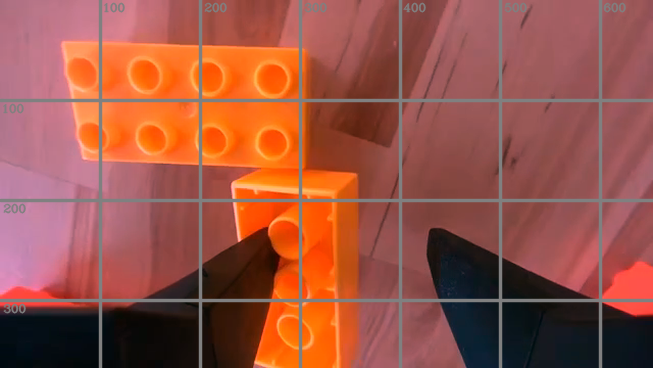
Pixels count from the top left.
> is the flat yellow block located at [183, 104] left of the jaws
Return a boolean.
True
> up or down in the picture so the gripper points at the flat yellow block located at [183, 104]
up
